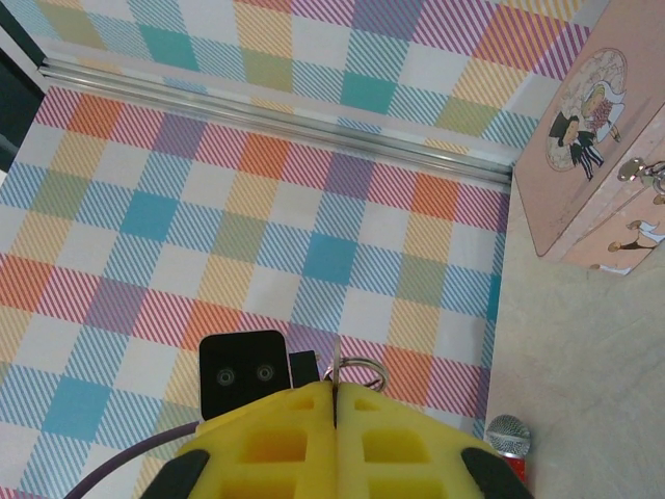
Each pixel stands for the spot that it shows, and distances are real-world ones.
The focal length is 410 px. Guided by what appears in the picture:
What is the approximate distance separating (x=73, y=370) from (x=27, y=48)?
1.69 meters

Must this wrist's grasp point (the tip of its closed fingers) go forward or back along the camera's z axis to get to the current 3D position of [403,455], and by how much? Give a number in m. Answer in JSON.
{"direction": "back", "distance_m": 0.021}

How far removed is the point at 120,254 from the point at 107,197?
0.12m

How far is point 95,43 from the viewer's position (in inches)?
29.26

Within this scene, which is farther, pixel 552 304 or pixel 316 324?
pixel 316 324

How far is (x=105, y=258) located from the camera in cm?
74.4

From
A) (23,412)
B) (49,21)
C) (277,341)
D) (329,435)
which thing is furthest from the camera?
(49,21)

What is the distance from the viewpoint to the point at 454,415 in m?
0.70

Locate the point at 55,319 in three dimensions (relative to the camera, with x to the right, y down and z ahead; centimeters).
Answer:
(-47.8, 12.1, 71.1)

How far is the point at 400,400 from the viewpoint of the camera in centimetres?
70.1

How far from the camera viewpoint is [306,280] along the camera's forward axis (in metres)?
0.75

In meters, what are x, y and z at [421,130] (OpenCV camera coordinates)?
(0.176, -0.226, 0.765)

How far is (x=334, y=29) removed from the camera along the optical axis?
1.938 ft

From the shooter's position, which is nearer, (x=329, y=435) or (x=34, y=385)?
(x=329, y=435)

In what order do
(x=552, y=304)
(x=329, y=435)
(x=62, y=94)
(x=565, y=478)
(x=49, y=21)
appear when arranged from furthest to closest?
(x=62, y=94), (x=49, y=21), (x=552, y=304), (x=565, y=478), (x=329, y=435)

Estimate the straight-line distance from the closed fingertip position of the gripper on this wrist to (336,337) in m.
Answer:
0.64

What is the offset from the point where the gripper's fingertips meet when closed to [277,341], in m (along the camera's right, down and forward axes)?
(-0.026, 0.010, 0.111)

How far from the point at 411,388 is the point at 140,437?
18.13 inches

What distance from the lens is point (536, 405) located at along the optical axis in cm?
50.5

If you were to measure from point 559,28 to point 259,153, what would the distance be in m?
0.54

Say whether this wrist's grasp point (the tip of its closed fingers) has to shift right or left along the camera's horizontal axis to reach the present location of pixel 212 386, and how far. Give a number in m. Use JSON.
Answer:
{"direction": "left", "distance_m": 0.055}

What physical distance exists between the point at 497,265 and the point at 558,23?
420mm

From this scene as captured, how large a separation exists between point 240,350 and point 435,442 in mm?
146

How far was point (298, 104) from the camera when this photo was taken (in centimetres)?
77.8

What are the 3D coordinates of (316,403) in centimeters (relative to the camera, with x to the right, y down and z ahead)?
(-0.2, 3.0, 8.0)

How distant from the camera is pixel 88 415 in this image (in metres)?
0.67

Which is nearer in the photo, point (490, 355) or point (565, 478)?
point (565, 478)
